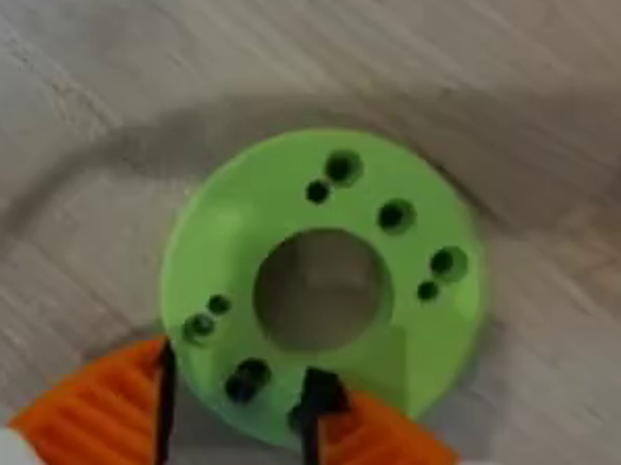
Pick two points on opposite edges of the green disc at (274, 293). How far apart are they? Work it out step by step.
Real size ≈ 8.7 cm
Endpoints: (160, 321), (479, 245)
Size in the image = √((479 − 160)² + (321 − 245)²) = 328 px
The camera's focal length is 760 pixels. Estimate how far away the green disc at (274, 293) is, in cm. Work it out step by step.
Distance from the camera = focal length × real size / size in the image = 760 × 8.7 / 328 = 20.2 cm
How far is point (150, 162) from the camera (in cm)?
21.7
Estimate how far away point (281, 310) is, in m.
0.222
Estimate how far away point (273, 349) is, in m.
0.207
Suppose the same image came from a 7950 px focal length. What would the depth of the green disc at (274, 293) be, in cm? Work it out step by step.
Distance from the camera = focal length × real size / size in the image = 7950 × 8.7 / 328 = 210.9 cm
